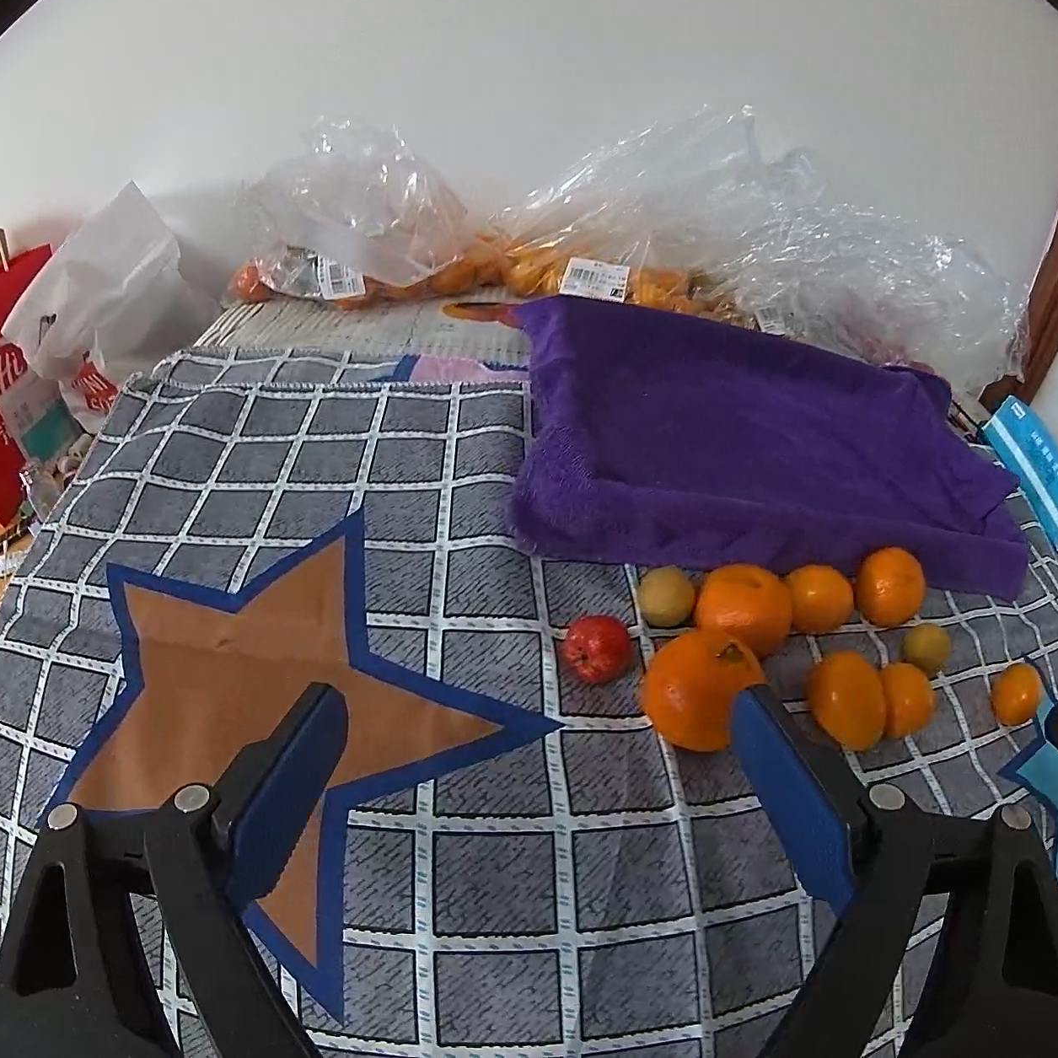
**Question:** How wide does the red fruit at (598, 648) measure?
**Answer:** 1.0 inches

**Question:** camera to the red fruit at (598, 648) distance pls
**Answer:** 7.0 inches

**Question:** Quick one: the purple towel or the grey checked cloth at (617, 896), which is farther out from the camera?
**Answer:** The purple towel

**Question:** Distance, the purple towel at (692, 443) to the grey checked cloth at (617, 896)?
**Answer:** 9.4 inches

